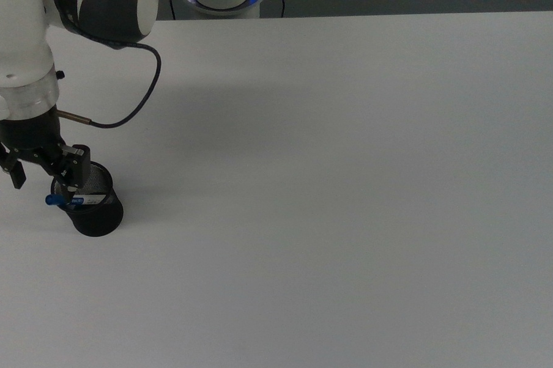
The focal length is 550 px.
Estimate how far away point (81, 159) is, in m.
0.69
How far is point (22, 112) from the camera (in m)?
0.60
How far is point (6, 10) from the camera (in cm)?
50.3
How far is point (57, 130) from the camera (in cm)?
67.1
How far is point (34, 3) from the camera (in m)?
0.53
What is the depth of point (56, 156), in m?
0.69
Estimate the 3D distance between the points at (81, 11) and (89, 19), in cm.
1.1
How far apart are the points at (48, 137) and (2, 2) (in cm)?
18.9
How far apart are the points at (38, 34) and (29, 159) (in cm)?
20.6
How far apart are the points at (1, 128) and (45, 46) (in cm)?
11.8
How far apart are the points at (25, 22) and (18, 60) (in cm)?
4.3
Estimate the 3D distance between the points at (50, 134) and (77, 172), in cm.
6.4
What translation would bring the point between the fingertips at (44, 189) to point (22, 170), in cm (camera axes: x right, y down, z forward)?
-2.7, -2.6, -1.0
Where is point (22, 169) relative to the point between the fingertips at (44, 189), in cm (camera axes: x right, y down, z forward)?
-2.7, -2.7, -1.0
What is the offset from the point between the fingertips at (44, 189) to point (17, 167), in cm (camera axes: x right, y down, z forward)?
-2.6, -2.9, -2.5
